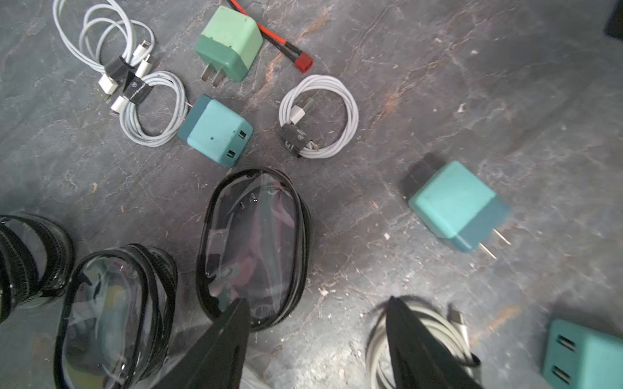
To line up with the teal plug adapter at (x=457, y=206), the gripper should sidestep right.
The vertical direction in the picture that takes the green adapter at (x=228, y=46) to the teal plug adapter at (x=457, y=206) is down.
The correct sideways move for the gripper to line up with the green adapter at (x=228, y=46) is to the left.
